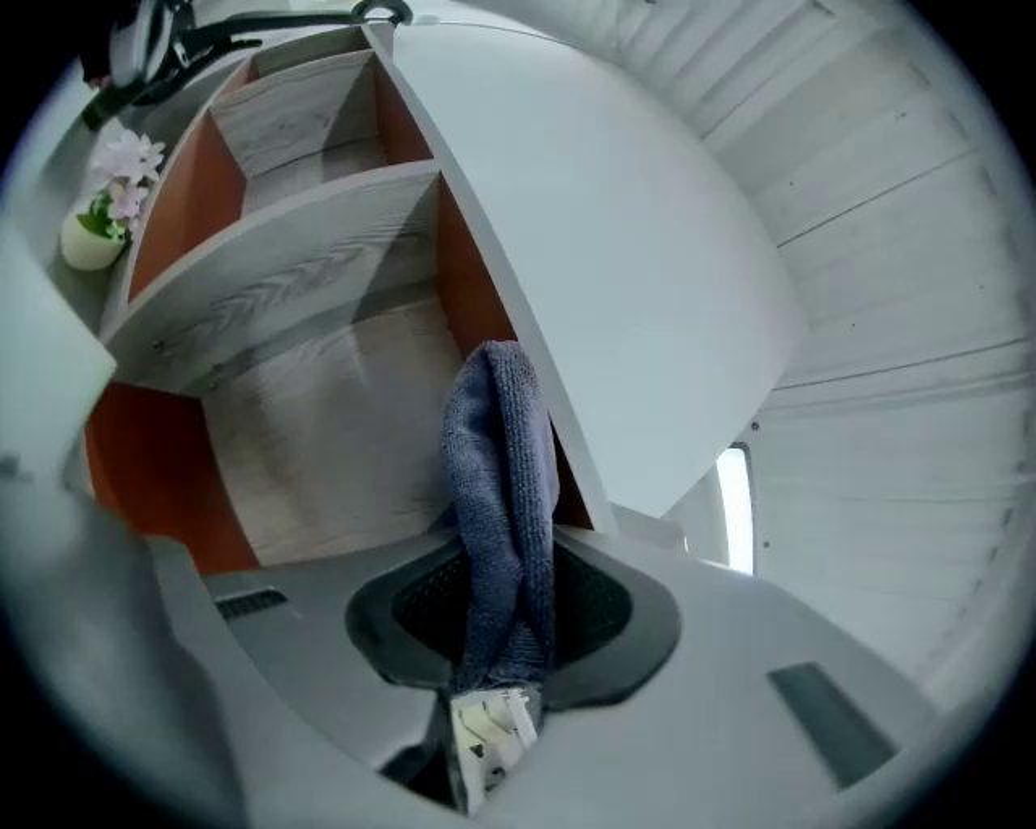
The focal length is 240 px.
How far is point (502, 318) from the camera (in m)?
0.10
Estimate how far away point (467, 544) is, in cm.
7.4
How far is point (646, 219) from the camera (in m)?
0.33
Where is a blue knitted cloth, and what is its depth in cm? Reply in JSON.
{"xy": [497, 444], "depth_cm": 8.7}
